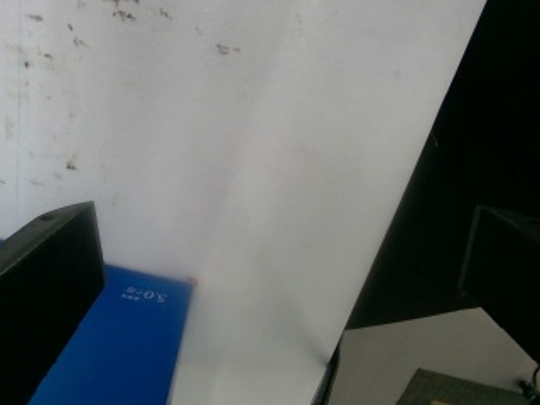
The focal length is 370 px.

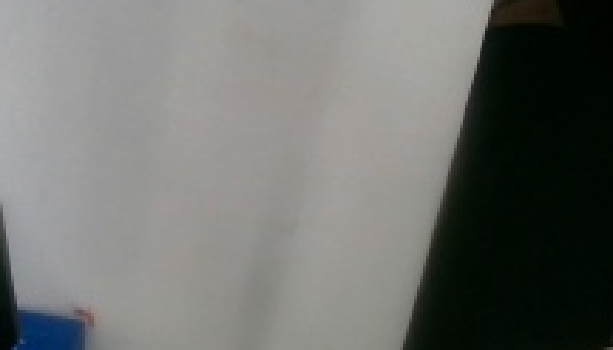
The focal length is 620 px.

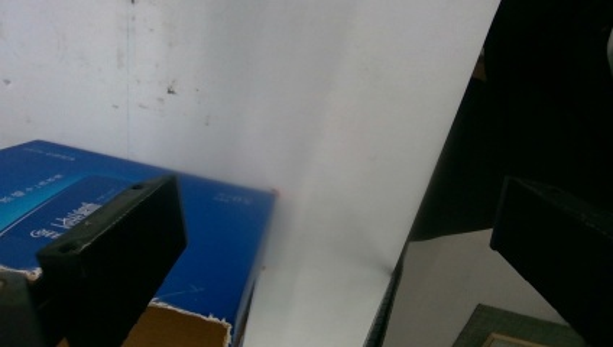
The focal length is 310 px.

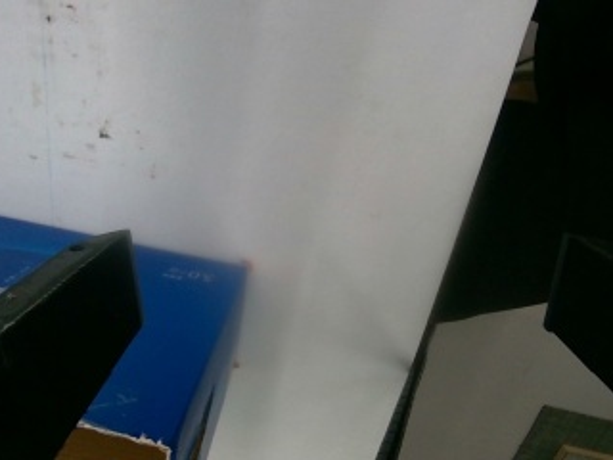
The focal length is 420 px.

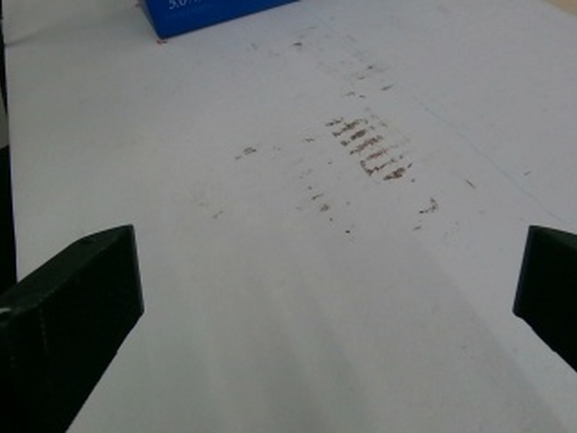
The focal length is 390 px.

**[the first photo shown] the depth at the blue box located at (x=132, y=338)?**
9.4 in

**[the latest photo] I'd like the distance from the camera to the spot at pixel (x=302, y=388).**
7.3 in

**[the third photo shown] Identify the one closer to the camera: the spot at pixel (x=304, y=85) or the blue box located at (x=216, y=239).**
the blue box located at (x=216, y=239)

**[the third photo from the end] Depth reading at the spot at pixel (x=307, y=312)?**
14.8 in

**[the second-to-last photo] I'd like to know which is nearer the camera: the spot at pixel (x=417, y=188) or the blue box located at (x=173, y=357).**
the blue box located at (x=173, y=357)

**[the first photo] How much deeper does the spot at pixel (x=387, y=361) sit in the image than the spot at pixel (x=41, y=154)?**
37.6 in

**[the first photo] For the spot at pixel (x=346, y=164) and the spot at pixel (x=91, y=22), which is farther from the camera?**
the spot at pixel (x=346, y=164)

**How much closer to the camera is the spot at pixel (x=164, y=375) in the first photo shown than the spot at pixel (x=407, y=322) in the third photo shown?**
39.0 in

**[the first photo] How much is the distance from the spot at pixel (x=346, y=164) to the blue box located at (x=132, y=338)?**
7.8 in

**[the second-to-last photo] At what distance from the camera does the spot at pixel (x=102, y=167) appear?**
11.6 in

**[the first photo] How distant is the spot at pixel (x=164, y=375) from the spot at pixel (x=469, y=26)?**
12.0 in

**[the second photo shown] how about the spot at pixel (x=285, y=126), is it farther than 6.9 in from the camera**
yes

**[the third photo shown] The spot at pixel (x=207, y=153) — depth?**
12.1 in

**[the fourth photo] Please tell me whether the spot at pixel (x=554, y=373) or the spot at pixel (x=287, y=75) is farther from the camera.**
the spot at pixel (x=554, y=373)

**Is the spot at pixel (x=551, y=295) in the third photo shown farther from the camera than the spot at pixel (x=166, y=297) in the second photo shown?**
no

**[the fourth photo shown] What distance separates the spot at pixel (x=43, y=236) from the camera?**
11.6 in

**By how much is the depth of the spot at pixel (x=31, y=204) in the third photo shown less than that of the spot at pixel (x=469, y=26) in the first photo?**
1.7 in

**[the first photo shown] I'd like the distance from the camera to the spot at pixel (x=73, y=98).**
10.0 in

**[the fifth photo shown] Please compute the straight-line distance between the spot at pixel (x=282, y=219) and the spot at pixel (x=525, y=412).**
6.2 in

